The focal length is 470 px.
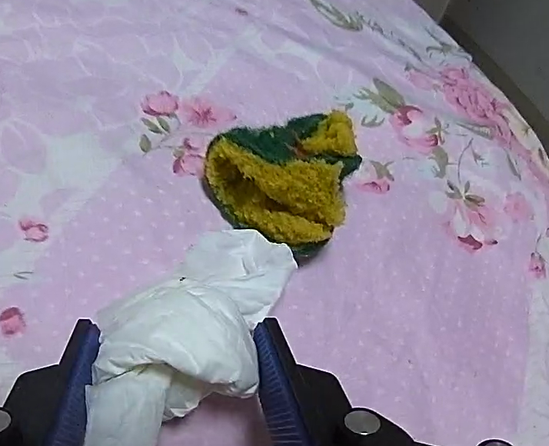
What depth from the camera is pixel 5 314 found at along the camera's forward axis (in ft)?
0.390

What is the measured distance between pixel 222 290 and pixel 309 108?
0.403 ft

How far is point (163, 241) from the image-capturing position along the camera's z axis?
0.502 ft

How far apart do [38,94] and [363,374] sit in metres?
0.164

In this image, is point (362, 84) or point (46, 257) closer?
point (46, 257)

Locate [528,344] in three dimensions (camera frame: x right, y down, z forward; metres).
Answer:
(0.112, 0.051, 0.180)

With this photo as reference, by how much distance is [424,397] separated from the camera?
0.497 ft

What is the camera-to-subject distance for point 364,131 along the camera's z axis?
0.224m

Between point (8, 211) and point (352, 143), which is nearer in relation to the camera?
point (8, 211)

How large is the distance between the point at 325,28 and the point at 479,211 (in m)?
0.144

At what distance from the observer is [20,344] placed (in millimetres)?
116

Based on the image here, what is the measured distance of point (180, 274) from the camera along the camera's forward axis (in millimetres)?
133

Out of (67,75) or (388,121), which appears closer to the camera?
(67,75)

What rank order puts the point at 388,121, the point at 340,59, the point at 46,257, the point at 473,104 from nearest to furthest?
the point at 46,257 < the point at 388,121 < the point at 340,59 < the point at 473,104

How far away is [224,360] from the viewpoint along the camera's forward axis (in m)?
0.105

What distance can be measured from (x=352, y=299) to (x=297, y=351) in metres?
0.031

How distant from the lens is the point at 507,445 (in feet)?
0.244

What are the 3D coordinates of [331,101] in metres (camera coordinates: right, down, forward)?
(0.030, -0.060, 0.230)

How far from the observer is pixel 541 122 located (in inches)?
75.81

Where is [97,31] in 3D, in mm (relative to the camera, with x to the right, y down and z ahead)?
(-84, -95, 209)

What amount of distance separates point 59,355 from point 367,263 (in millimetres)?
113

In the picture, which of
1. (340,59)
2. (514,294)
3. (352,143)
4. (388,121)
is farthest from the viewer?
(340,59)

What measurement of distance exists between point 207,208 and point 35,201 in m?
0.060
